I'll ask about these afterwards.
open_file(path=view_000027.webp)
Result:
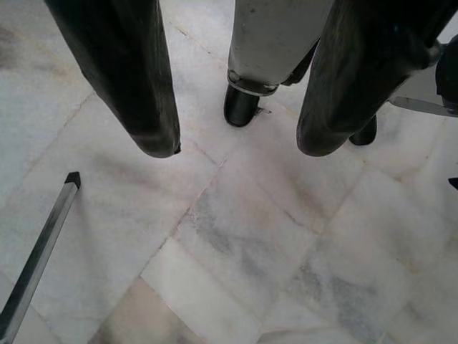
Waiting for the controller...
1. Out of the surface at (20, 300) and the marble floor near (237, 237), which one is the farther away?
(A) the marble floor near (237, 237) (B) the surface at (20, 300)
A
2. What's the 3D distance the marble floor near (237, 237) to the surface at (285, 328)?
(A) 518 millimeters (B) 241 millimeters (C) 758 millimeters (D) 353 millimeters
B
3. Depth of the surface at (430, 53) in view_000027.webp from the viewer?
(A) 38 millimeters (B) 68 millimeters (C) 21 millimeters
B
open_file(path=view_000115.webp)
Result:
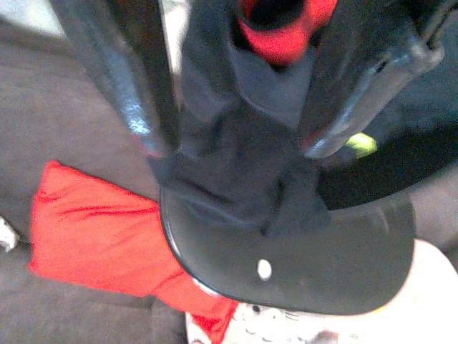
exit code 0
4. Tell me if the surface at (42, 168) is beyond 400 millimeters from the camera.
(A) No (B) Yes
B
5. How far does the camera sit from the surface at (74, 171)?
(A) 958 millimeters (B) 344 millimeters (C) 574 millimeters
C
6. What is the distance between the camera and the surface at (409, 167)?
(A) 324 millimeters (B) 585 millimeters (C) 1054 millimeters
A
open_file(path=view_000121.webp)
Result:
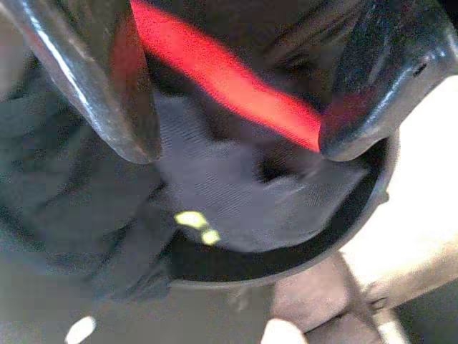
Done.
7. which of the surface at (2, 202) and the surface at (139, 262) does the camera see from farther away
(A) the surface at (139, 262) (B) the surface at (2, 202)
A
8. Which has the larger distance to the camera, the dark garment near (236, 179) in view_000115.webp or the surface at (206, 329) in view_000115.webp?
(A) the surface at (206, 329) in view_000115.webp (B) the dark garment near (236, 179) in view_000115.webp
A
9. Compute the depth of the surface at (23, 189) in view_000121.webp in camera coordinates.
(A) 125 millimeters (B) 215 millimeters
B
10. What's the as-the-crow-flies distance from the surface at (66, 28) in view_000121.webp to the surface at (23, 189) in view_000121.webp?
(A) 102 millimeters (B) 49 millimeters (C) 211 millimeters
C
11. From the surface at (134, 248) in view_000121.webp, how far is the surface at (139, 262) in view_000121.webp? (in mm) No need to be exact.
13 millimeters
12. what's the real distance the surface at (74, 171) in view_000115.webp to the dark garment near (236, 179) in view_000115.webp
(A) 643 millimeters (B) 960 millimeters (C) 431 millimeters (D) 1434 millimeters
C
